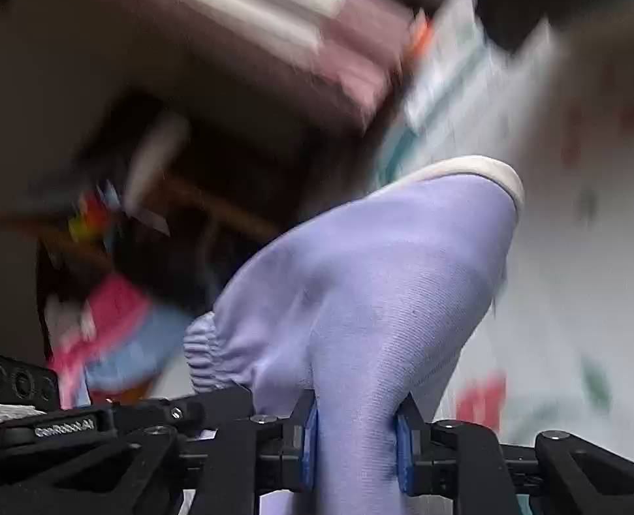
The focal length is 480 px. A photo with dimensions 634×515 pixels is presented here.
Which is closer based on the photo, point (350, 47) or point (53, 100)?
point (350, 47)

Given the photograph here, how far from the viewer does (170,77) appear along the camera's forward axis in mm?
1474

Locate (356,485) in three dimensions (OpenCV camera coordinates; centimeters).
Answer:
(0.8, 5.2, 10.1)

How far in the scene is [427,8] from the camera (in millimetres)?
1160

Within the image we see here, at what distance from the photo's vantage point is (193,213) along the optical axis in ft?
4.244

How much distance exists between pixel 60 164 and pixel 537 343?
213.4 centimetres

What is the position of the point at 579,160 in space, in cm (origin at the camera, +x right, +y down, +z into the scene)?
(21.1, -8.2, 34.7)

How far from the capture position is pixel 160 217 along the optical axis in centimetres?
124.8

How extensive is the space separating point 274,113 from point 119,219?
1.921ft

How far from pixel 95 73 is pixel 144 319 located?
102.5cm

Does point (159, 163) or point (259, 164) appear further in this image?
point (259, 164)

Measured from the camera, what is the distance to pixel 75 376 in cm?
104.7

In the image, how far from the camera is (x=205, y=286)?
53.93 inches

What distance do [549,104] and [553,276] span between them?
0.703 ft

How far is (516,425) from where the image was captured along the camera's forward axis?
28.0cm

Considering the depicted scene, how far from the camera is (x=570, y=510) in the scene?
0.058 meters

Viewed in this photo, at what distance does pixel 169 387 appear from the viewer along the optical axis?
3.982ft

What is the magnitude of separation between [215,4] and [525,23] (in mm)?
609

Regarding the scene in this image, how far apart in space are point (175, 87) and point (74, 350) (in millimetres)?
899

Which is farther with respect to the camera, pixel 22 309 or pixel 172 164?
pixel 22 309

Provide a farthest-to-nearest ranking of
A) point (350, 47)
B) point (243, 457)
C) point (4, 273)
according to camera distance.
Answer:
point (4, 273), point (350, 47), point (243, 457)

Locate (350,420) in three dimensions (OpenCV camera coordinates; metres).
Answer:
(0.008, 0.039, 0.111)

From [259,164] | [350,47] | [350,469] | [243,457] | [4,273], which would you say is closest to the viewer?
[243,457]
